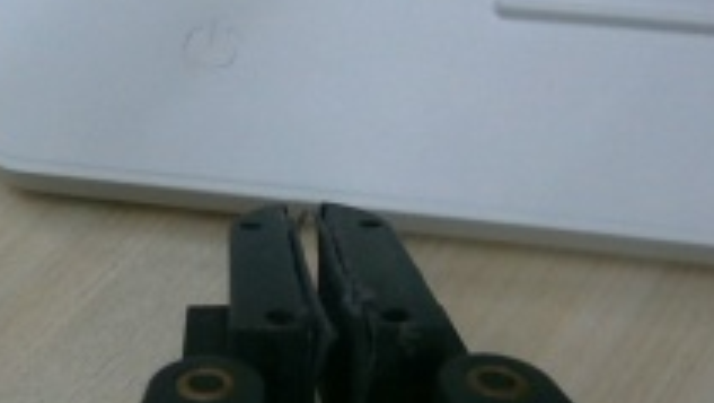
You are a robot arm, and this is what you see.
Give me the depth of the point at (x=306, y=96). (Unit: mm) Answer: around 124 mm
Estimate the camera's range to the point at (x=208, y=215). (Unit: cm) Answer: around 12.8 cm
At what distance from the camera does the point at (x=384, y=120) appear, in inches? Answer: around 4.9 in
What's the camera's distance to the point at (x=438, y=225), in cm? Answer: around 12.3 cm
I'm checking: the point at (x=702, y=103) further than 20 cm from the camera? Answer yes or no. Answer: no
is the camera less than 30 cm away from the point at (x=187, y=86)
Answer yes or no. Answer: yes
